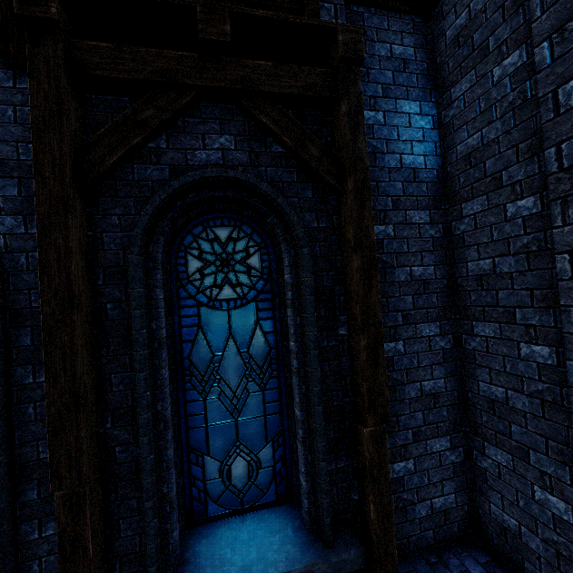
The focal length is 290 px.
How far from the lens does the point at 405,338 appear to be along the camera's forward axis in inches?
147

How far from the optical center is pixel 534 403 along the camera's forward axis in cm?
301

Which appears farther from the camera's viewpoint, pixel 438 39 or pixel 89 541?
pixel 438 39

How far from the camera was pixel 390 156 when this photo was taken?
12.5 feet

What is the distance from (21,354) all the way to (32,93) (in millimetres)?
2349

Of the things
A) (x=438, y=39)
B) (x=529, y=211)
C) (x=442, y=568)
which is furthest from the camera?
(x=438, y=39)

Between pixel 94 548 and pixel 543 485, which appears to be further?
pixel 543 485

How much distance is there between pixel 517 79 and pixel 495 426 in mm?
3826

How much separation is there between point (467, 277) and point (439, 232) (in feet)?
2.31

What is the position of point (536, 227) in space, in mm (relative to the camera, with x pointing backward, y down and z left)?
(-2876, -586, -2483)

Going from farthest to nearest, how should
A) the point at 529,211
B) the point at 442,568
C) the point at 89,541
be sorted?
the point at 442,568 > the point at 529,211 > the point at 89,541

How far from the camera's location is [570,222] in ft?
8.33

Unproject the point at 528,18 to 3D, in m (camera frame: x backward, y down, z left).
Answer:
(-2.82, -2.61, -2.35)

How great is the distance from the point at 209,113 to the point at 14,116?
187 cm

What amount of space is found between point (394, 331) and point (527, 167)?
2.21 metres

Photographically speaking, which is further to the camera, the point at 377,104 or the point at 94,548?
the point at 377,104

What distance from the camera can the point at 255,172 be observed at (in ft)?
11.1

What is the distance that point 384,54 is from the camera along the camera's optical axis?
152 inches

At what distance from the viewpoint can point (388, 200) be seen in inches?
149

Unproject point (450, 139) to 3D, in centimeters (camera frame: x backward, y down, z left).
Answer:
(-381, -193, -216)

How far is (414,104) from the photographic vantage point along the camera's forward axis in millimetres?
3934

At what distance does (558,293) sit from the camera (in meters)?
2.73

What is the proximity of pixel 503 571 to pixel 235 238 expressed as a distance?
5009 mm
